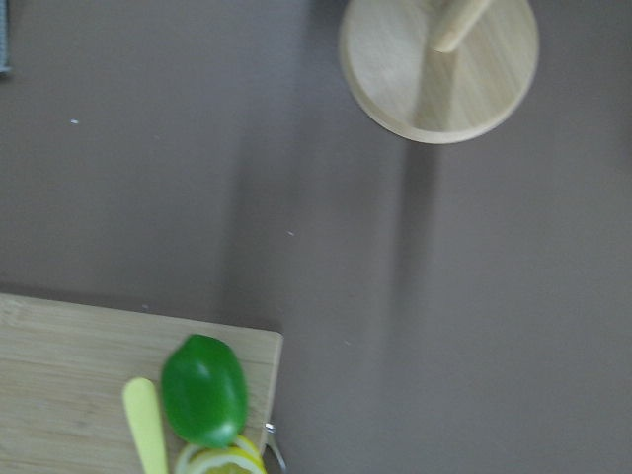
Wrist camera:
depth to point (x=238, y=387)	28 cm
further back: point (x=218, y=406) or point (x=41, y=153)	point (x=41, y=153)
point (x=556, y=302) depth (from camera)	34 cm
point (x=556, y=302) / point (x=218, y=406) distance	25 cm
